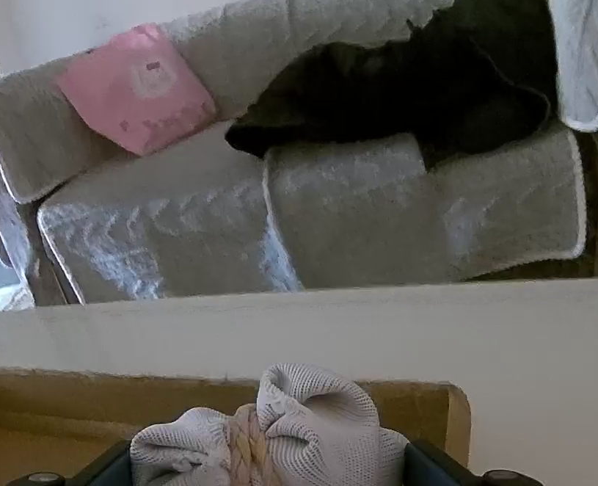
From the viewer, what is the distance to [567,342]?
28.2 cm

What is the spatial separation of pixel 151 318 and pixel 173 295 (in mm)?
791

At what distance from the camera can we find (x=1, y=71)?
5.979 feet

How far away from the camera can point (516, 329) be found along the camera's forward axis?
30.4 cm

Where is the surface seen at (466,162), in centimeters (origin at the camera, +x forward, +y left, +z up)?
(91.4, -28.9, 14.5)

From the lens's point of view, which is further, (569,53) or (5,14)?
(5,14)

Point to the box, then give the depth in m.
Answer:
[446, 410], 0.198 m

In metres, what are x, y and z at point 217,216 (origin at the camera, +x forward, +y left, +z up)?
(1.085, 0.162, 0.055)

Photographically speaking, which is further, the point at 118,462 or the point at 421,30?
the point at 421,30

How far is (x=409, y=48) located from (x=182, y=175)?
21.65 inches

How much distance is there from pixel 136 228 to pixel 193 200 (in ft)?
0.508

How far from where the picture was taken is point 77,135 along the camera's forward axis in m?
1.377

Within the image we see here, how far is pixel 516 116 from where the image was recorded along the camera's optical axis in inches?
34.54

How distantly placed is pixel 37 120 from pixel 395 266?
0.963m

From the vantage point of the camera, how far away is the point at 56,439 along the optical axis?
0.291 metres

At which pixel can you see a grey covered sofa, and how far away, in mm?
(351, 205), 988 mm

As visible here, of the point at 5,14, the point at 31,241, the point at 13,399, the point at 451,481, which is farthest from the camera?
the point at 5,14

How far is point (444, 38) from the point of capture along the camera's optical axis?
3.249 feet

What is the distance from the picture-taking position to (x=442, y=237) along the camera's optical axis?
0.970 meters
